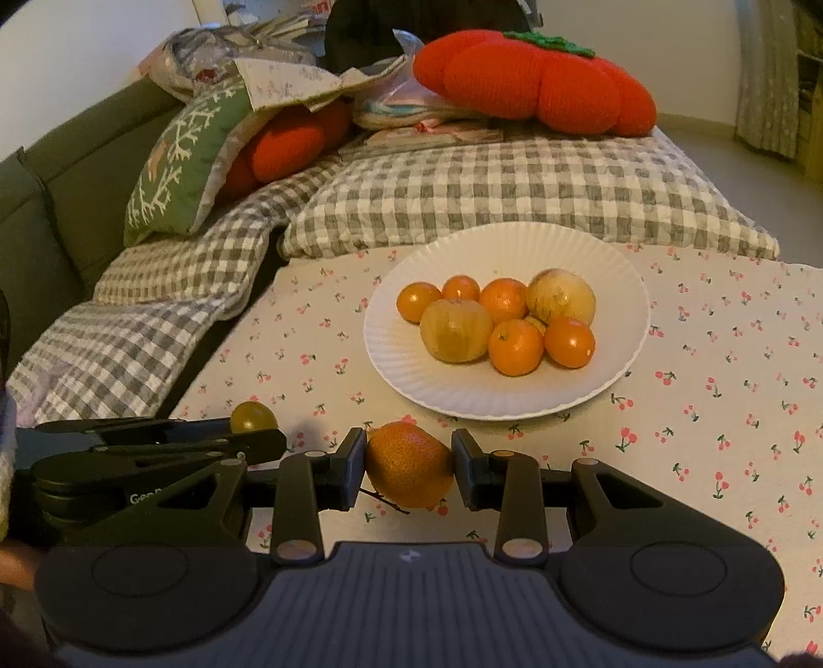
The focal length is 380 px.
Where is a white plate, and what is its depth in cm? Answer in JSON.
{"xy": [518, 251], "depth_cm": 32.5}
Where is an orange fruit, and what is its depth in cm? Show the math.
Location: (515, 344)
Edges: (516, 319), (516, 375)
Span in pixels = 375 - 319 = 56 px
Physical span: about 3.6 cm
Depth = focal length * physical span / span in pixels = 380 * 3.6 / 56 = 24.4 cm
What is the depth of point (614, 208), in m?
0.330
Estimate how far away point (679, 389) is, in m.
0.224
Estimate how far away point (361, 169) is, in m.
0.476
